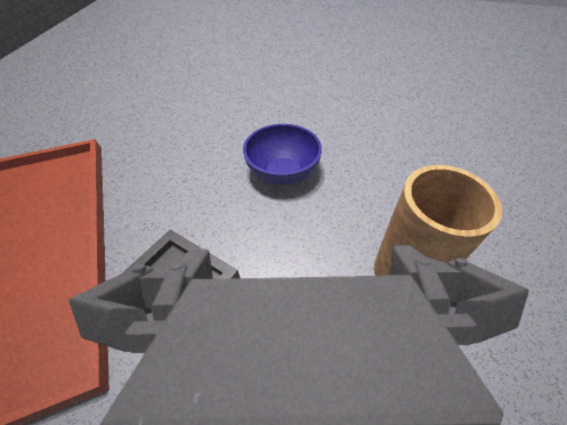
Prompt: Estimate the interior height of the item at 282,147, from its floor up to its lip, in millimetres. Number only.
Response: 32

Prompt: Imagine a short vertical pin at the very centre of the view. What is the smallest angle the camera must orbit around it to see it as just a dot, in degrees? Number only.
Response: 39

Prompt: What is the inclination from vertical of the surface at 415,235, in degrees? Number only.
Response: 0

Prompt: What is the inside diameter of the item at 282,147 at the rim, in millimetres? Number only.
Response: 79

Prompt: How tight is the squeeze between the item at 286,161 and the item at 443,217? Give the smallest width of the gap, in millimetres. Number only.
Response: 104

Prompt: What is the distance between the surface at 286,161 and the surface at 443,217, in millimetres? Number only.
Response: 190

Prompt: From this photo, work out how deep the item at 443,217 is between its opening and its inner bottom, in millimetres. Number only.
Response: 97

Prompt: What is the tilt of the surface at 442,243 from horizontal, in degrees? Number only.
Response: 90

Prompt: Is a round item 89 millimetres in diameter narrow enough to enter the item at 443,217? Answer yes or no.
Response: No.

